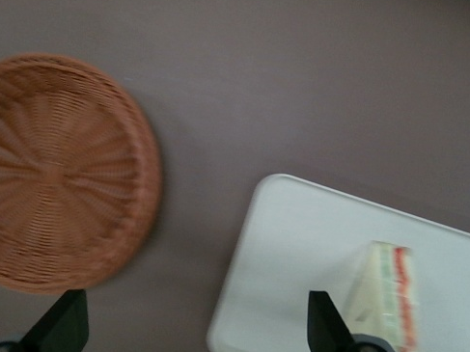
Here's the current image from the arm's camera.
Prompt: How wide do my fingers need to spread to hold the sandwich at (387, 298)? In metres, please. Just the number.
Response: 0.084

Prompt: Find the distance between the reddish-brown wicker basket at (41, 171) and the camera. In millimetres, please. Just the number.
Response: 498

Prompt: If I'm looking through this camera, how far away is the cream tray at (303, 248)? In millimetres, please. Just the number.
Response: 501

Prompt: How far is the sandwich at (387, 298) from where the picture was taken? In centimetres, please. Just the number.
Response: 45.8

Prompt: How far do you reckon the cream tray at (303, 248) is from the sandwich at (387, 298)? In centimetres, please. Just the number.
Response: 11.7

